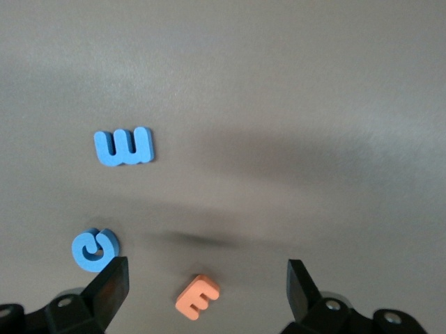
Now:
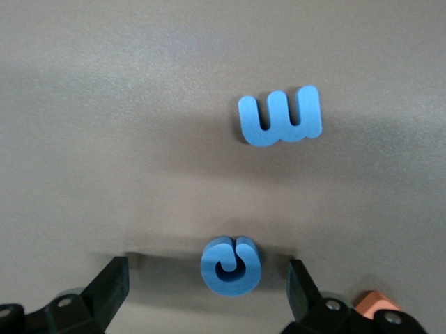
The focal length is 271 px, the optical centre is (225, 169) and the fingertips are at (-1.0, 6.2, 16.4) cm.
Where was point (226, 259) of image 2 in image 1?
[89, 244]
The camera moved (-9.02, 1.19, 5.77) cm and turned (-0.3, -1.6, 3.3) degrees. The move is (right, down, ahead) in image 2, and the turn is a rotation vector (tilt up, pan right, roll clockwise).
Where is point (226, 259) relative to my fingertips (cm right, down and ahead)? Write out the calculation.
Same point in image 1: (89, 244)
Lens distortion: small
Without the rotation = (89, 244) rotated by (0.3, 1.6, -3.3) degrees = (103, 249)
Disparity in x = 103 - 226 = -123 px
Pixels from centre = 103 - 225 = -122 px
Depth = (focal length × move right - pixels from centre × move ahead) / disparity = (271 × (-9.02) - (-122) × 5.77) / (-123) = (-2444.42 - (-703.94)) / (-123) = -1740.48 / (-123) = 14.2 cm
Right of the camera = (x - centre x) × depth / focal length = (226 - 225) × 14.2 / 271 = 0.1 cm
Down from the camera = (y - centre y) × depth / focal length = (259 - 169) × 14.2 / 271 = 4.7 cm
From the fingertips = (right, down, depth) - fingertips = (0.1, 4.7, 14.2) - (-1.0, 6.2, 16.4) = (1.1, -1.5, -2.2) cm
Would the fingertips close on that exact spot? maybe
